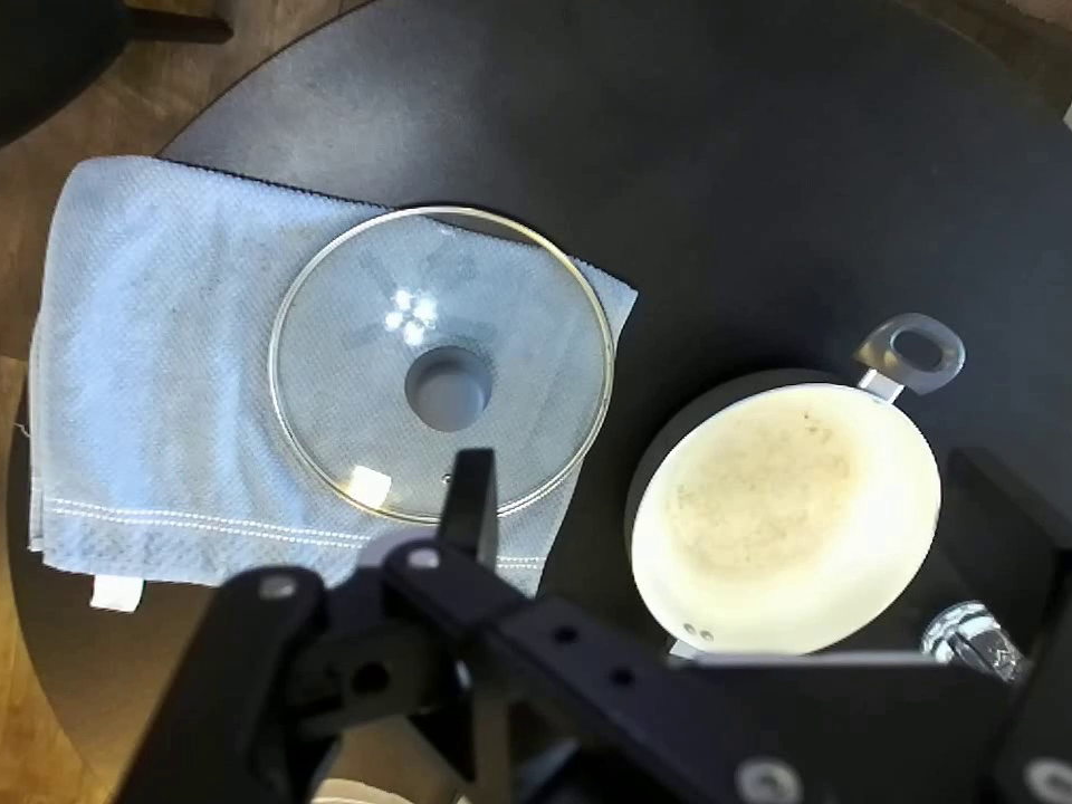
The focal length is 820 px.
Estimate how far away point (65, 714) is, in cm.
71.8
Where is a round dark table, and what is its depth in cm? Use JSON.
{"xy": [800, 166], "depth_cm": 62.9}
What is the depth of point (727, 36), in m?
0.586
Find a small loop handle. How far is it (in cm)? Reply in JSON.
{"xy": [915, 353], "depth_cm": 67.3}
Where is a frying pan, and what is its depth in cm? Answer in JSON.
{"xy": [786, 518], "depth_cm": 75.0}
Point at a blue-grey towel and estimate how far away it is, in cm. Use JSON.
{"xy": [152, 370], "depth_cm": 61.2}
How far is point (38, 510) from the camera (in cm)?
64.0
